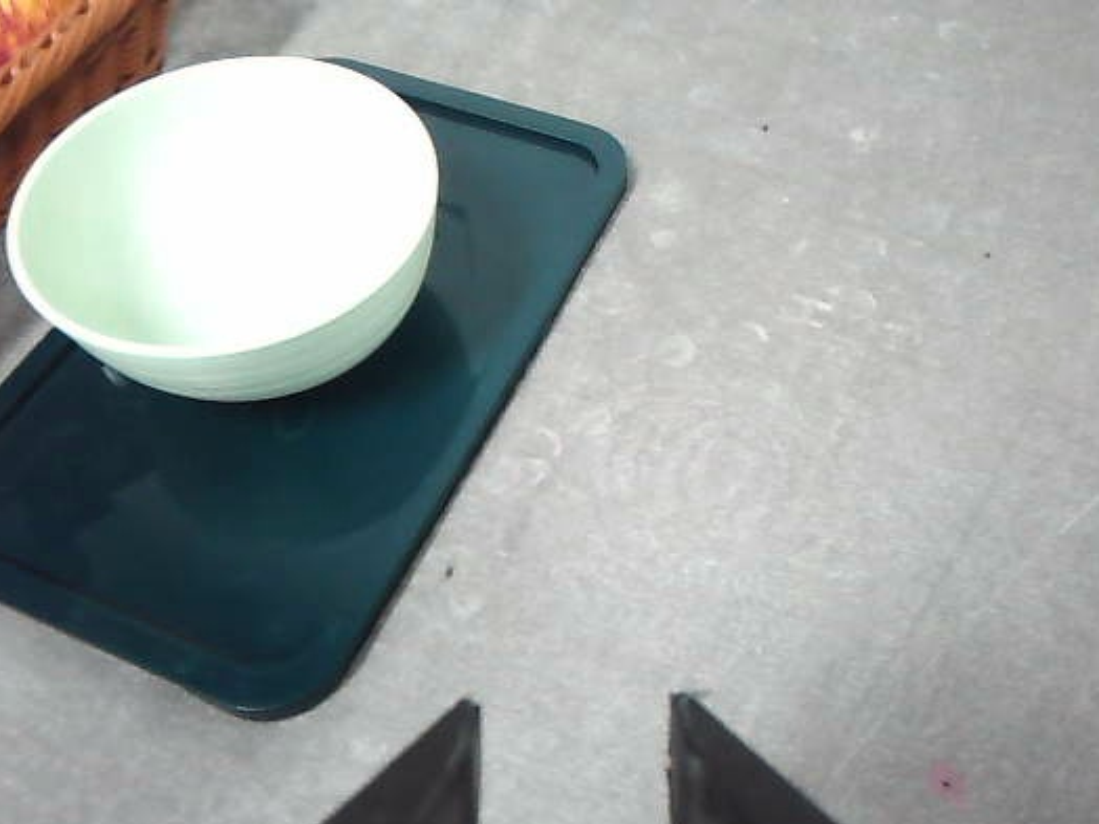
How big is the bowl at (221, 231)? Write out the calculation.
Real size ≈ 13.1 cm
Edge pixels: (9, 228), (433, 228)
Size in the image = 433 − 9 = 424 px
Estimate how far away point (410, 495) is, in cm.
30.9
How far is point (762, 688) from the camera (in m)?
0.280
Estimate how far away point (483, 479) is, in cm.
31.7
